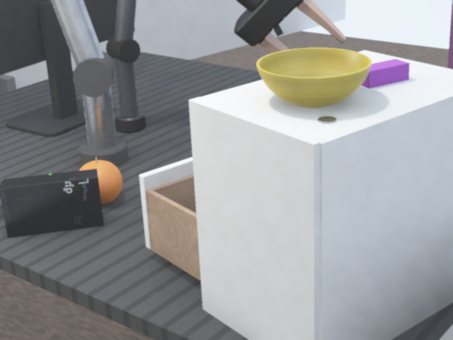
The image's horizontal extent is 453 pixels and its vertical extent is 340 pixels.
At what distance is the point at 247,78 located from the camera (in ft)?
6.919

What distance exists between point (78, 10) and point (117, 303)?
618mm

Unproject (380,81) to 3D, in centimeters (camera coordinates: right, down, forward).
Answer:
(19.3, -11.1, 98.0)

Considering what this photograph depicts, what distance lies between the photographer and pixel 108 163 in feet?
4.589

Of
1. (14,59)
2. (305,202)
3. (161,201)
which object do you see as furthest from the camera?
(14,59)

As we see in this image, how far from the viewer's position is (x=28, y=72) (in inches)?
191.45

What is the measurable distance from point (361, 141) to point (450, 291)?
1.069ft

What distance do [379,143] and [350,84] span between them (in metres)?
0.075

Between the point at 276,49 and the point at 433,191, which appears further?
the point at 276,49

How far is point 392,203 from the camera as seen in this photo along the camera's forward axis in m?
0.917

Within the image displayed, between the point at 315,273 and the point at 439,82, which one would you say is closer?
the point at 315,273

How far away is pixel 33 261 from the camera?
1232 mm

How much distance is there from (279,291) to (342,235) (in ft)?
0.363

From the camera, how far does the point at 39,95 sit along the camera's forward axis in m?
2.058

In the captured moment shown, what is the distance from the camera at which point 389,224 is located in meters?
0.925

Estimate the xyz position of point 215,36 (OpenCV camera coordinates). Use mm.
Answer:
(-81, -985, 5779)

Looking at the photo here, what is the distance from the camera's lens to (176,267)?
3.914 feet
